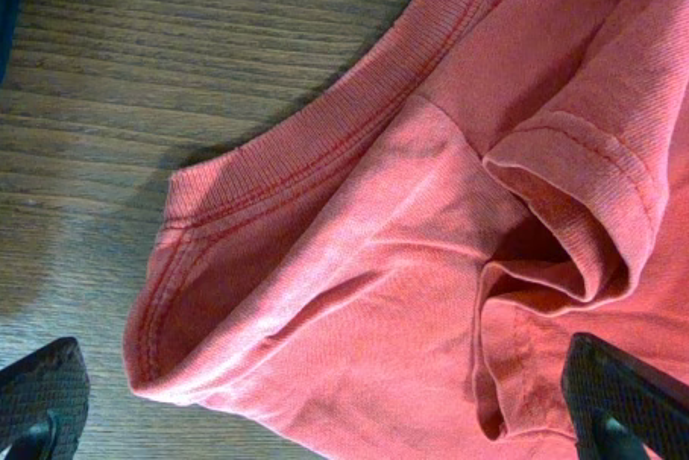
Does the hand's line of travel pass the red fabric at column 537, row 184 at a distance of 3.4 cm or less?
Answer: nope
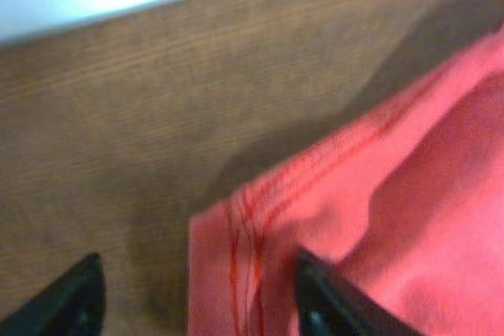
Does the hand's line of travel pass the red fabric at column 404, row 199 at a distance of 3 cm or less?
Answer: nope
